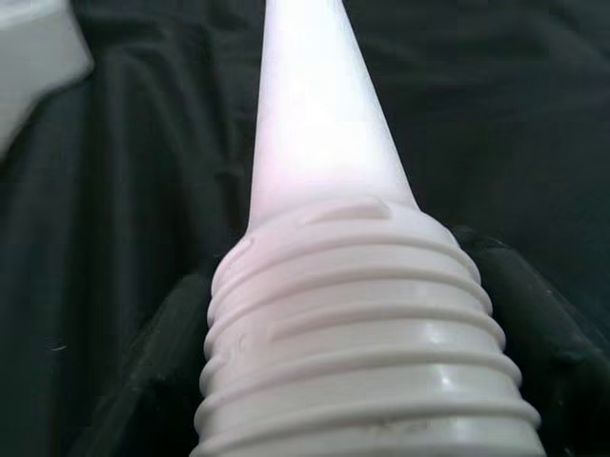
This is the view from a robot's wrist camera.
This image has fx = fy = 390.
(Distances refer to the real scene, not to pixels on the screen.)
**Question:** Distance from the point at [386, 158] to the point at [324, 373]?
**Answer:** approximately 2.1 inches

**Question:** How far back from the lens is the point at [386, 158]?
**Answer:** approximately 3.5 inches

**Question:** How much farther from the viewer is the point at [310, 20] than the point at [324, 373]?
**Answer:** approximately 2.7 inches

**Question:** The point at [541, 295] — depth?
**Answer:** approximately 2.5 inches

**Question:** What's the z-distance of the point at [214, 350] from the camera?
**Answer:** approximately 2.4 inches

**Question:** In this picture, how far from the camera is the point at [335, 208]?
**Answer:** approximately 2.4 inches

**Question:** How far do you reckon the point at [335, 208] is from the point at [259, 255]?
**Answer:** approximately 0.6 inches

